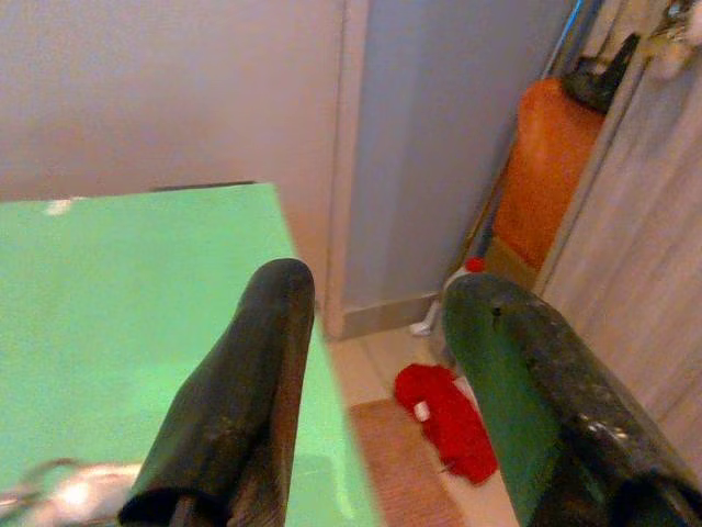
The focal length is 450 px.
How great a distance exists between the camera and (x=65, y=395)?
27.9 centimetres

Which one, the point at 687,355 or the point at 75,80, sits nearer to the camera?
the point at 687,355

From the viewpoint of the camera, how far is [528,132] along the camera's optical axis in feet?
2.524

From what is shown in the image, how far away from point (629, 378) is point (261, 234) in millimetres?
498

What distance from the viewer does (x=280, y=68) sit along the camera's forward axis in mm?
685

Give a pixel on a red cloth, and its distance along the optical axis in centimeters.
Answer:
(444, 417), 84.8 centimeters

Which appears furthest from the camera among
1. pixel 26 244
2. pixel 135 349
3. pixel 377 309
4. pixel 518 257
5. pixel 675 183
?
pixel 377 309

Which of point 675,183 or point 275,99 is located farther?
point 275,99

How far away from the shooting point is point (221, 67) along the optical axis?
0.656 m

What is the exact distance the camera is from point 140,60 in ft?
2.034

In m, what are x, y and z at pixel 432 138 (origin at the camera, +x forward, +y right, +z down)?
(0.827, 0.157, -0.221)

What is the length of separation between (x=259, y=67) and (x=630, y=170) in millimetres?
530

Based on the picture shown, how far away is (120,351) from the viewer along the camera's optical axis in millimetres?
313

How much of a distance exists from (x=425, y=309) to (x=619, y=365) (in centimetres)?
49.8

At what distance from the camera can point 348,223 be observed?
86.6cm

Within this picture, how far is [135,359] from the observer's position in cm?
30.8

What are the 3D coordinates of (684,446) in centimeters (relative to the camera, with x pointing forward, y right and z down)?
(51.4, 39.3, 22.2)

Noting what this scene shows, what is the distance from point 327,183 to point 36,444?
0.637 m
